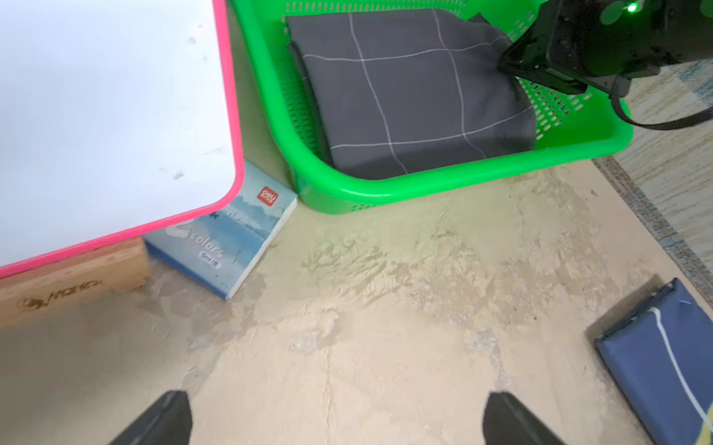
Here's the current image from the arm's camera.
<question>Distance of the spot at pixel 528,374 from camera < 0.1 m? (Y/N)</question>
<answer>N</answer>
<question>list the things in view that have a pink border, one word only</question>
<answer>whiteboard</answer>
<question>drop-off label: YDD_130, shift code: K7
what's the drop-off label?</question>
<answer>YDD_130</answer>
<question>depth of the wooden block at 28,284</question>
<answer>0.162 m</answer>
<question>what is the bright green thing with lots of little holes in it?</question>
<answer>a plastic basket</answer>
<question>I'd like the distance from the camera to the blue box at 228,242.</question>
<answer>0.247 m</answer>
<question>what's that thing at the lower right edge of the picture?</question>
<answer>It's a folded dark blue cloth with a white stripe.</answer>
